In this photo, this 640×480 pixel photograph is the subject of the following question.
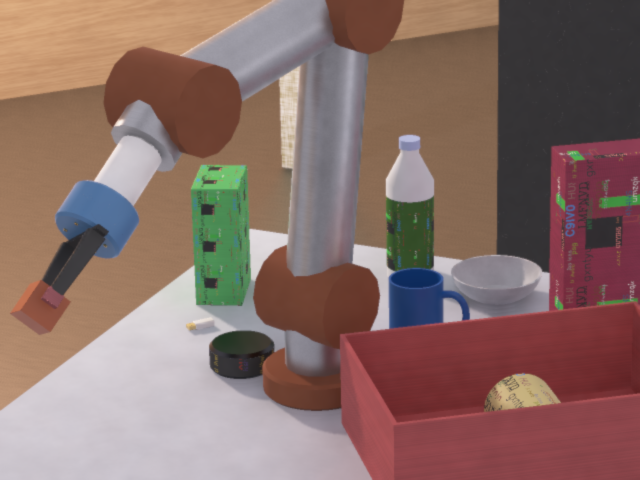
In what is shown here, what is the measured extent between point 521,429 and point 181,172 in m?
2.98

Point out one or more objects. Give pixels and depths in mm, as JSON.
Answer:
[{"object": "block", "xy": [38, 309], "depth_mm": 2491}, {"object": "box", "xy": [221, 235], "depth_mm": 3138}]

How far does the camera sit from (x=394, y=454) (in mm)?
2554

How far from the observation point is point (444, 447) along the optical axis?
256.5 cm

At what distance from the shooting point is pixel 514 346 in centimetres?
283.2

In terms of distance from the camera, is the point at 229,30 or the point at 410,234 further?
the point at 410,234

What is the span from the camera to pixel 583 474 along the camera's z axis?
261.9 centimetres

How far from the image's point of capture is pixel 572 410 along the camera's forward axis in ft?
8.48

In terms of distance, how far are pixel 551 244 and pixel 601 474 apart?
16.96 inches

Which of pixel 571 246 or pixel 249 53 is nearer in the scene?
pixel 249 53

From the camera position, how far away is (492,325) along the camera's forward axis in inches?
110.80

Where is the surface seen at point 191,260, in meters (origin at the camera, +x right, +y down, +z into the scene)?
(-0.279, 0.044, 4.952)

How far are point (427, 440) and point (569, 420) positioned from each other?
0.17 m

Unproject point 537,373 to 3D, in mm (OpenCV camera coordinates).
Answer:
(272, 167, 2852)

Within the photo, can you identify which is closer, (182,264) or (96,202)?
(96,202)

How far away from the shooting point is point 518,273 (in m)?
3.21

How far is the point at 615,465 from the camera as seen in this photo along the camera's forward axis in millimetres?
2624

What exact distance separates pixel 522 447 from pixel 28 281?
7.973 ft
